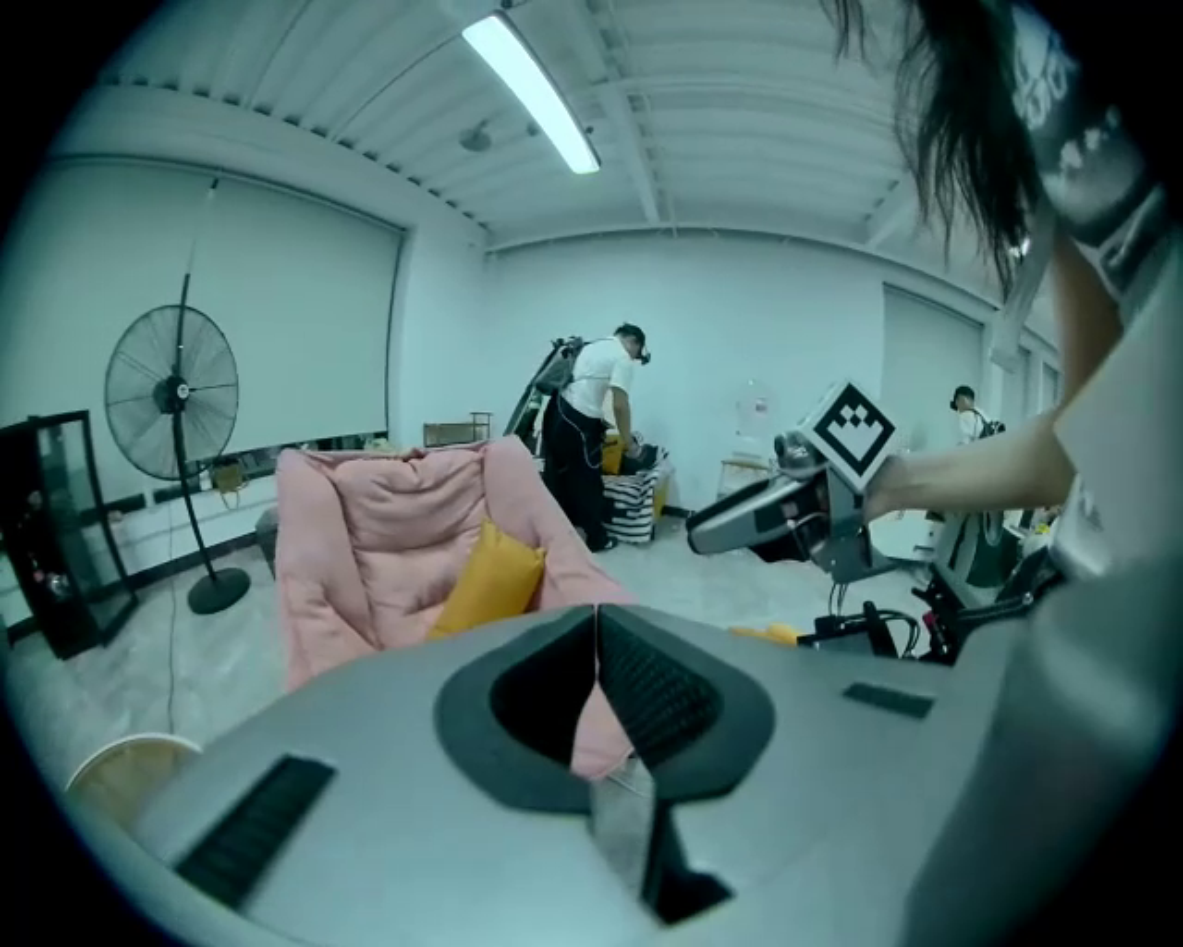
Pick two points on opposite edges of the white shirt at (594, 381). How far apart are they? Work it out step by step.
Physical span ≈ 44.8 cm
Edges: (571, 405), (626, 350)
Apparent span = √((626 − 571)² + (405 − 350)²) = 78 px
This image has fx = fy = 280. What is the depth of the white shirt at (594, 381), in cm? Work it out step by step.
Depth = focal length × physical span ÷ apparent span = 280 × 44.8 ÷ 78 = 160.8 cm
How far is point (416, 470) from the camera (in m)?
0.619
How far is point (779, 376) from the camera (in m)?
2.027
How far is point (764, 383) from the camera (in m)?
2.050
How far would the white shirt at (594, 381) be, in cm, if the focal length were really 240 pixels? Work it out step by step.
Depth = focal length × physical span ÷ apparent span = 240 × 44.8 ÷ 78 = 137.8 cm
